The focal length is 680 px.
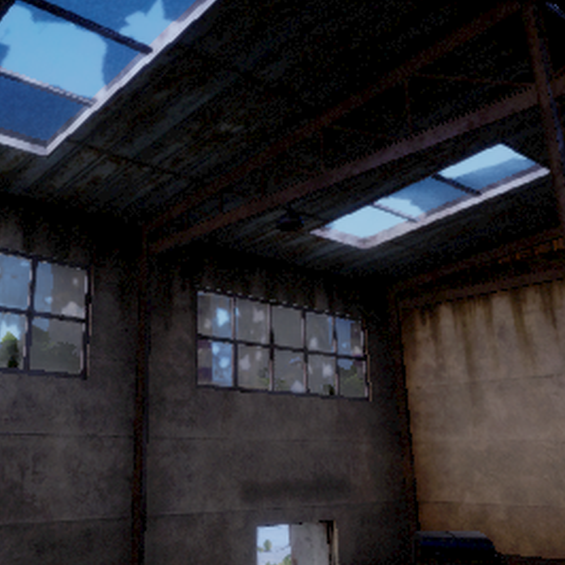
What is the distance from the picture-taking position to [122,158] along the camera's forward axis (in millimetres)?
10728

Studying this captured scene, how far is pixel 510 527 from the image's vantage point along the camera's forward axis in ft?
52.4

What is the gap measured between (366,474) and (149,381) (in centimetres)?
648

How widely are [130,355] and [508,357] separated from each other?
29.1 feet

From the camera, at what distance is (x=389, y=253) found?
1648 cm

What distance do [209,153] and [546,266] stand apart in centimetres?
896

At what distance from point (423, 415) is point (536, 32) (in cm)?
1165

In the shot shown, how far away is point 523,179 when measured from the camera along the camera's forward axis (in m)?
13.5

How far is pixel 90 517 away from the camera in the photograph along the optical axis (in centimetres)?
1145

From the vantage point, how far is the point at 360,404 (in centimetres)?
1711

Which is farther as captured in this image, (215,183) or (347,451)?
(347,451)

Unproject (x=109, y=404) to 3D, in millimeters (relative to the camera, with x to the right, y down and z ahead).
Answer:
(-3156, 2137, 12088)

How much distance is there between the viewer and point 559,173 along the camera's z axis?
296 inches

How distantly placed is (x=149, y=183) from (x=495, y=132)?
5862 mm

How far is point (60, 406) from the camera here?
11.4 meters

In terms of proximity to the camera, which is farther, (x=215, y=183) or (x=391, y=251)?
(x=391, y=251)

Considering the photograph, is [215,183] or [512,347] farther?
[512,347]

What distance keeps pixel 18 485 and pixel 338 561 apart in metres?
7.76

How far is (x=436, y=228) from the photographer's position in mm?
15262

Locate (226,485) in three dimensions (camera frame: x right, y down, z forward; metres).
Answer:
(-1.19, 3.91, 13.67)

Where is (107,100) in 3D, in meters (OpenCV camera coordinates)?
(-2.48, -2.57, 9.11)
